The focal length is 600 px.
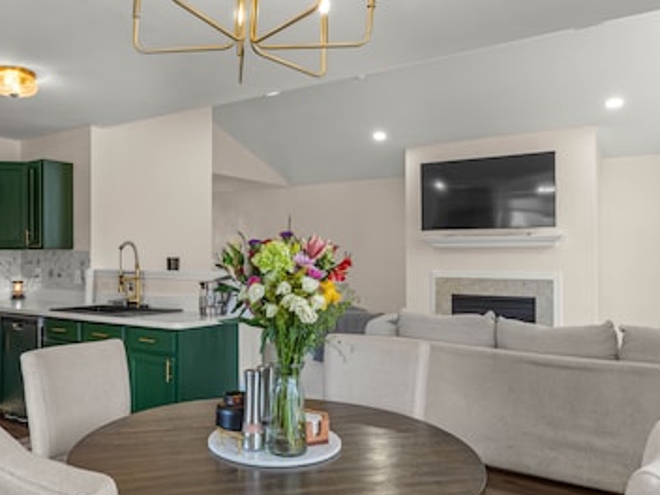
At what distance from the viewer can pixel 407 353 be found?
2.31 metres

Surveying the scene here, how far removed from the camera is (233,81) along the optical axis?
376cm

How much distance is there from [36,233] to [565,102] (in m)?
5.16

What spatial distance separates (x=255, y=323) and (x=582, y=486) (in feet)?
8.41

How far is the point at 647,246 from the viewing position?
23.2 feet

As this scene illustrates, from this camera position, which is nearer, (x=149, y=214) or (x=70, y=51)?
(x=70, y=51)

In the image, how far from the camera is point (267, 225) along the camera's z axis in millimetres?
9163

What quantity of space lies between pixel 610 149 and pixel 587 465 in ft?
15.3

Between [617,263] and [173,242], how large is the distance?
487 centimetres

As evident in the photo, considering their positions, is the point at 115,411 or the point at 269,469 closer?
the point at 269,469

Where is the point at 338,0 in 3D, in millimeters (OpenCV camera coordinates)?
(21, -1063, 2667)

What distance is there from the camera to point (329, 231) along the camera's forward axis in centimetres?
875

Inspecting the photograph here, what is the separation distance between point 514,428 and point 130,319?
2.36 metres

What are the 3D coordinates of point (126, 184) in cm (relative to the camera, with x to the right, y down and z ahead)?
(-179, -55, 509)

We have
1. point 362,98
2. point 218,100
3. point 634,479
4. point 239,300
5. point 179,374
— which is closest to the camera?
point 634,479

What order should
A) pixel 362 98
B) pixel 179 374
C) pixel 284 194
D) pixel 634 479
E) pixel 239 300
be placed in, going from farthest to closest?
pixel 284 194 → pixel 362 98 → pixel 179 374 → pixel 239 300 → pixel 634 479

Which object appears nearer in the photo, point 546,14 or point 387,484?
point 387,484

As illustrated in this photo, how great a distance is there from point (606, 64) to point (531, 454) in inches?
156

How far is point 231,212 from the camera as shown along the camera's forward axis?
940 centimetres

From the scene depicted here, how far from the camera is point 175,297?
15.1 feet

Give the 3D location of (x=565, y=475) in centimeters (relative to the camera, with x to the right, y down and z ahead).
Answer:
(120, 119, 334)

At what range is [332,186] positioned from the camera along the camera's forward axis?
8777 millimetres

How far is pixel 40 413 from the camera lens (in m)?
1.88
